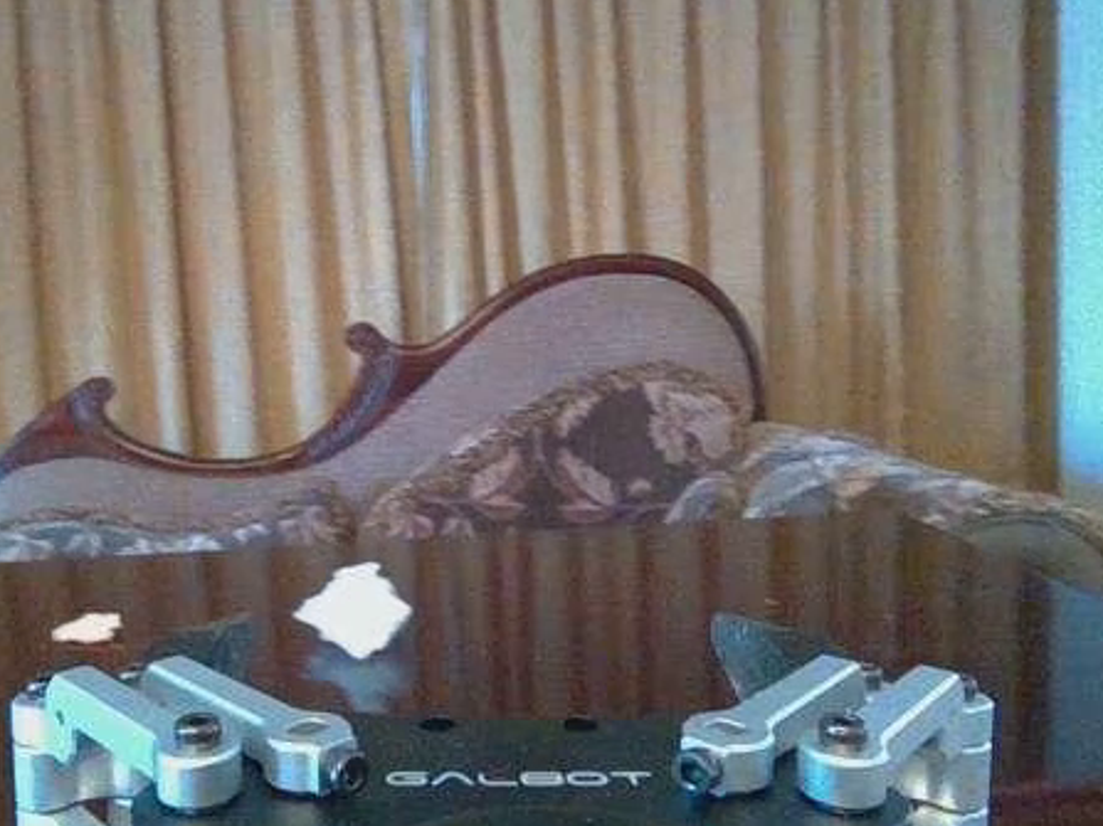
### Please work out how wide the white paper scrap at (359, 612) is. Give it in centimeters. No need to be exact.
Approx. 5 cm

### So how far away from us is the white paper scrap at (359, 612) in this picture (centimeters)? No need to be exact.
Approx. 56 cm

